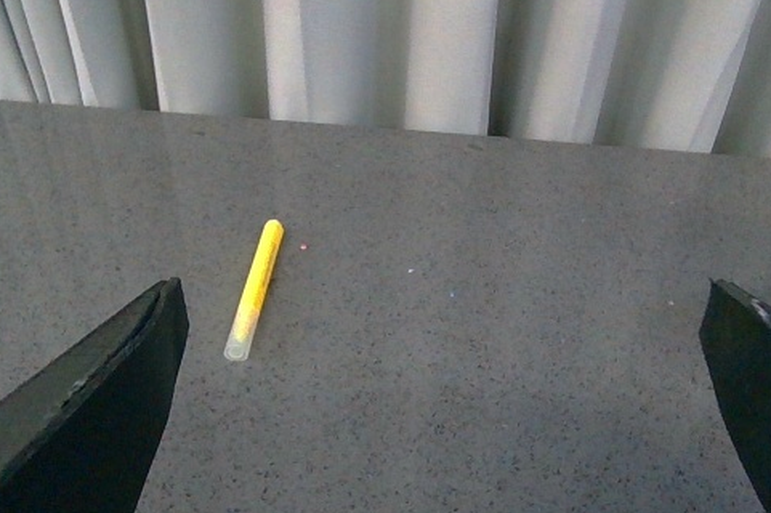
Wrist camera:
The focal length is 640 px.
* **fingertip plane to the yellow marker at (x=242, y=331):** 230 millimeters
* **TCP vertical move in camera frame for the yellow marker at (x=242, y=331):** down
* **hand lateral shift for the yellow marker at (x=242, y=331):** 97 millimeters left
